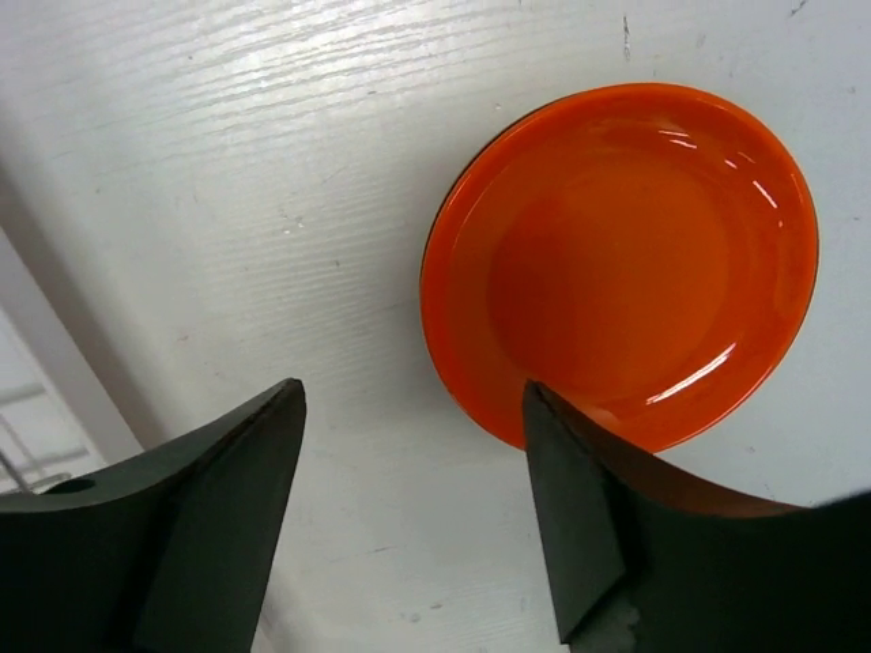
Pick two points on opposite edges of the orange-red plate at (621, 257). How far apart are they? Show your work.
Real size ≈ 14.8 cm
Edges: (424, 258), (815, 274)
Apparent size = sqrt((815 - 424)^2 + (274 - 258)^2) = 391 px
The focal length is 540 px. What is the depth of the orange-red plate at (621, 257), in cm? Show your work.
Depth = focal length * real size / apparent size = 540 * 14.8 / 391 = 20.4 cm
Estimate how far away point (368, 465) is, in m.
0.263
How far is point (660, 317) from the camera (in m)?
0.229
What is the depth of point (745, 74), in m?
0.201
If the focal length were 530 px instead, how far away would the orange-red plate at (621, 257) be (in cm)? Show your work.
Depth = focal length * real size / apparent size = 530 * 14.8 / 391 = 20.1 cm
